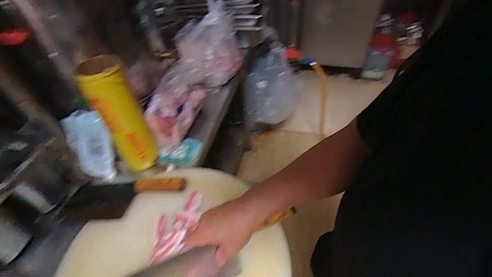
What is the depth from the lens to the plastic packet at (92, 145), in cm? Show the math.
Edge pixels: (74, 111), (112, 181)
Physical size parallel to the image plane ~ 18.8 cm
Apparent size = sqrt((112 - 74)**2 + (181 - 111)**2) = 80 px
Focal length ~ 260 px
Distance = focal length * physical size / apparent size = 260 * 18.8 / 80 = 61.1 cm
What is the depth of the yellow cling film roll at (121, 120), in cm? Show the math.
Edge pixels: (93, 57), (143, 171)
Physical size parallel to the image plane ~ 27.9 cm
Apparent size = sqrt((143 - 93)**2 + (171 - 57)**2) = 124 px
Distance = focal length * physical size / apparent size = 260 * 27.9 / 124 = 58.5 cm
